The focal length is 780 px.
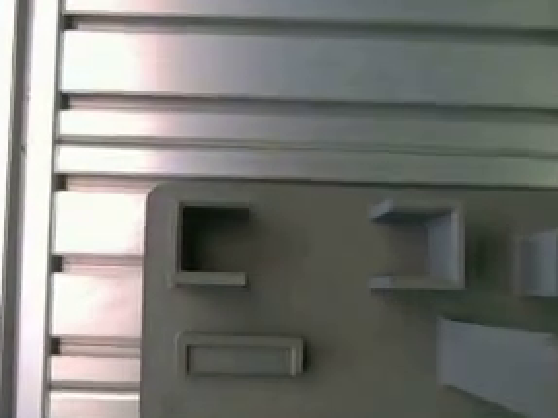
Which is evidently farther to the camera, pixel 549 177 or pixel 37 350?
pixel 549 177

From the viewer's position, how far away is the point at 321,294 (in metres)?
0.37

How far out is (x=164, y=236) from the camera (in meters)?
0.36

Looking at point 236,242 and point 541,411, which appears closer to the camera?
point 541,411

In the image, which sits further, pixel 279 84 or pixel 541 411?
pixel 279 84

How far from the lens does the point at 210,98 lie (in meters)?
0.38

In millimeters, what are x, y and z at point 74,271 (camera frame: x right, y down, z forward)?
(-100, 30, 371)

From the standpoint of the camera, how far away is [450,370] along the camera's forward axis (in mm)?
362

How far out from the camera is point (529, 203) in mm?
384

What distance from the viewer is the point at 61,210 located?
1.213 feet

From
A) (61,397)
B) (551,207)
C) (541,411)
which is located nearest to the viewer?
(541,411)

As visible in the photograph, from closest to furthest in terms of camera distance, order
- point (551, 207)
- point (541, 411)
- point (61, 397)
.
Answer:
point (541, 411) < point (61, 397) < point (551, 207)

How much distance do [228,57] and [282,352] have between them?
0.15 m

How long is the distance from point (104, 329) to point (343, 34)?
18.7 centimetres

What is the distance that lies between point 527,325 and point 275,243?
0.417 ft

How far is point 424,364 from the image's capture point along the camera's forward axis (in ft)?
1.22

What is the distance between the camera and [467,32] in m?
0.40

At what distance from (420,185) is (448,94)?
0.155ft

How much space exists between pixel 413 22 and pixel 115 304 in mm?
202

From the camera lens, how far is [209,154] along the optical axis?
0.38m

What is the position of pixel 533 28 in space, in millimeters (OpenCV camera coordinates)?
(126, -90, 397)

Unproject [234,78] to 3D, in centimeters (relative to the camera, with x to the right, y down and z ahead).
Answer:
(-2.2, -6.4, 38.2)

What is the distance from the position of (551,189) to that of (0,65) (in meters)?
0.28
